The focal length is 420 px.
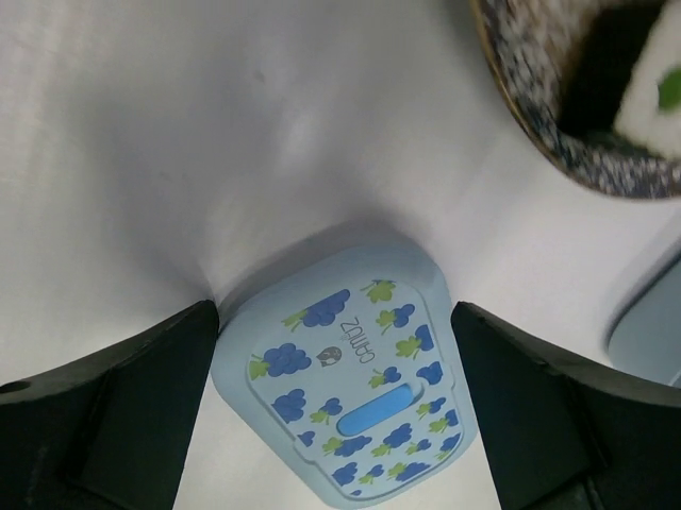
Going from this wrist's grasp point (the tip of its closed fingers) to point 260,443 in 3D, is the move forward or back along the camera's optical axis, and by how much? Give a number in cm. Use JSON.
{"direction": "forward", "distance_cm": 4.9}

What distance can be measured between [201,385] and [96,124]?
82 mm

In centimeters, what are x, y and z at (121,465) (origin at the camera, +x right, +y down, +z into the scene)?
(-4.5, 4.3, 8.4)

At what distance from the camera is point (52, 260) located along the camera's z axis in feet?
0.395

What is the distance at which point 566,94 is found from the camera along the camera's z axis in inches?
5.12

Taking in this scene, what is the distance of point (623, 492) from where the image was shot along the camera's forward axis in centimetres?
6.6

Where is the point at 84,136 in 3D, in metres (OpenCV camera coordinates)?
(-0.067, -0.032, 0.107)

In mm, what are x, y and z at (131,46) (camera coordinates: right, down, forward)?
(-51, -52, 100)

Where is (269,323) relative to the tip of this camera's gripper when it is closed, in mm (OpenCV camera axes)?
(-23, 3, -6)

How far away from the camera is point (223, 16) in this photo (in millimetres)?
104

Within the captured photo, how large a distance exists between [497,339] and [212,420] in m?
0.129

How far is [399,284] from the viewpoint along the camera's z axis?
0.150m

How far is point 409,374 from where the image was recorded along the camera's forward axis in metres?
0.173

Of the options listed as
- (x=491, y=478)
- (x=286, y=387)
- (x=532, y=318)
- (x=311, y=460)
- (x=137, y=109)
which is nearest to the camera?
(x=137, y=109)

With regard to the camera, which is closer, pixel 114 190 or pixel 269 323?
pixel 114 190

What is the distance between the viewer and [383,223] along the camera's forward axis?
154mm

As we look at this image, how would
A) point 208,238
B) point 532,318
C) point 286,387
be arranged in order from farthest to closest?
point 532,318
point 286,387
point 208,238

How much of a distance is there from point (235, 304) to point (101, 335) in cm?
4.5

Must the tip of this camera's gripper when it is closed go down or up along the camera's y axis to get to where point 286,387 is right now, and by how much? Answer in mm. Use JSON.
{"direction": "down", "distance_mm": 30}

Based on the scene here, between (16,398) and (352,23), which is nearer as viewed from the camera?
(16,398)

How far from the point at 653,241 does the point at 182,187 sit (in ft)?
0.769

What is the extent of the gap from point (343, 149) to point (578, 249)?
0.137 m

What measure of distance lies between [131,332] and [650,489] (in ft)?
0.469

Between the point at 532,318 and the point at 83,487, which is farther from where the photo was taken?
the point at 532,318

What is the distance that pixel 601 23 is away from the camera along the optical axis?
0.122 m

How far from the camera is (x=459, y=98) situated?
0.451ft

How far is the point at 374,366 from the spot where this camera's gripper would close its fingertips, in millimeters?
31
